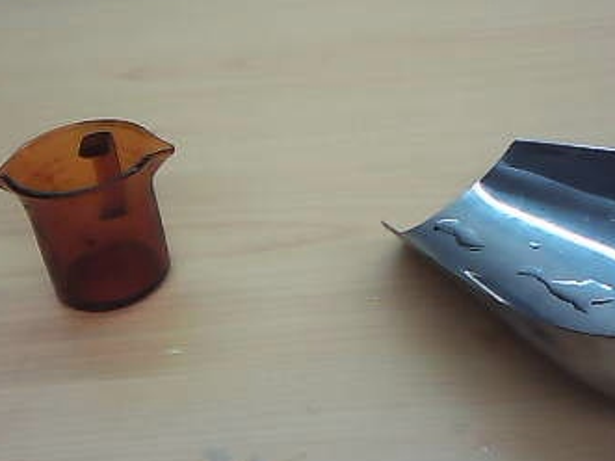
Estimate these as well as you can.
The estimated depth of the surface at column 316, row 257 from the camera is 0.375 m.
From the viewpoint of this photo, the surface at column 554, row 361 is 0.290 m away.
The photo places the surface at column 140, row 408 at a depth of 0.316 m.
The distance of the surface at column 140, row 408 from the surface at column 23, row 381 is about 0.051 m.
